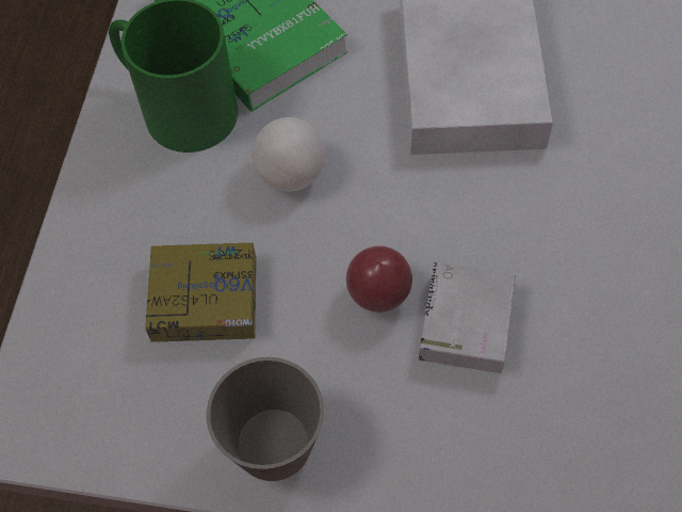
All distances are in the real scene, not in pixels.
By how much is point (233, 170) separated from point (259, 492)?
1.014ft

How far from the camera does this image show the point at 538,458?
2.787 feet

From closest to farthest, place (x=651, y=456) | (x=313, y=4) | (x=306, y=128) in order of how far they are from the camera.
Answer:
1. (x=651, y=456)
2. (x=306, y=128)
3. (x=313, y=4)

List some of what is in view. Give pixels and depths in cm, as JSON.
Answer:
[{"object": "box", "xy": [467, 318], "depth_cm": 88.2}, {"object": "mug", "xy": [175, 49], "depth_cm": 100.1}, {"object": "cup", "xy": [265, 416], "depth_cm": 86.8}]

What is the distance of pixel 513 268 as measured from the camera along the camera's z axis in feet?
3.061

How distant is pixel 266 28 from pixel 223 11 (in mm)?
50

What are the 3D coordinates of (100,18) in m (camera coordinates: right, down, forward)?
(-0.490, -0.484, 2.152)

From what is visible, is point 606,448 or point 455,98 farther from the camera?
point 455,98

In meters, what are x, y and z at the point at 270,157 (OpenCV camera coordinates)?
(-0.062, -0.087, 0.928)

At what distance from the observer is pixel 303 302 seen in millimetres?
922

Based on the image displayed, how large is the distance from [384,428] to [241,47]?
40.2cm

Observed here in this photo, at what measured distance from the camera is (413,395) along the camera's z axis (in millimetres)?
878

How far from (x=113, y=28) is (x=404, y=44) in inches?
10.79

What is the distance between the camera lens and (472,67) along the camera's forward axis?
38.88 inches

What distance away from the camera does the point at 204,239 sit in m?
0.955

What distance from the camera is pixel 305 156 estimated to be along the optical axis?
92.8cm

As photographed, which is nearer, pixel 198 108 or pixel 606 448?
pixel 606 448

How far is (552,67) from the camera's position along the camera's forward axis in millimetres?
1039
